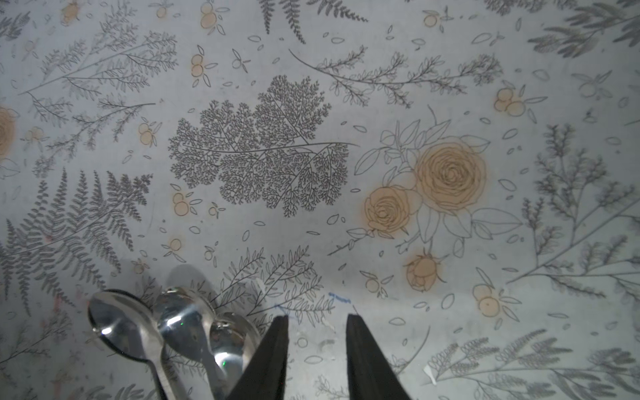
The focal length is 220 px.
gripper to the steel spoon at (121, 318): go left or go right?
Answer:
Left
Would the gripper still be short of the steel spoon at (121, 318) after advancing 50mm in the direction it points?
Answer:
No
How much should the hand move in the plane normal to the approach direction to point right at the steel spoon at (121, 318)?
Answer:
Left 126mm, down 39mm
